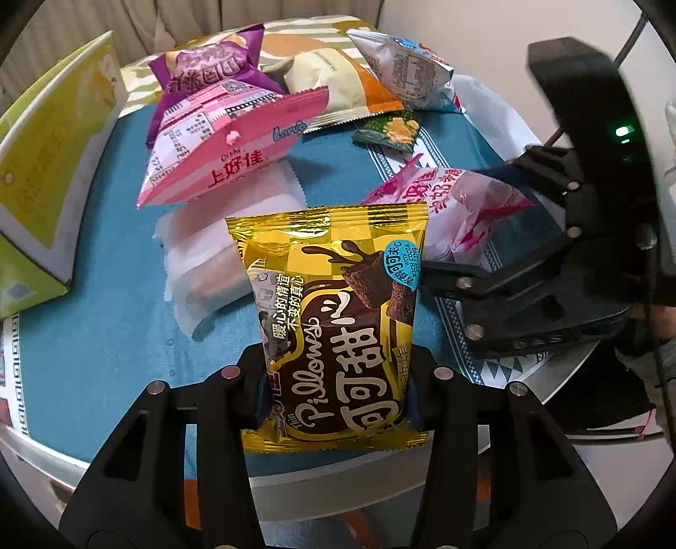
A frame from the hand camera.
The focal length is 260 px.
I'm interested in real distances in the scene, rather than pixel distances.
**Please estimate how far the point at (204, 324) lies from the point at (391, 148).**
21.2 cm

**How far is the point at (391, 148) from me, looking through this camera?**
22.2 cm

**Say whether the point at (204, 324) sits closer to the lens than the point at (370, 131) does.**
yep

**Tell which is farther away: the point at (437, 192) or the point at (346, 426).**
the point at (437, 192)

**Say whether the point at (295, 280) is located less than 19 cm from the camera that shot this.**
yep

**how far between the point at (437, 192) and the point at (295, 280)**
9.4 cm

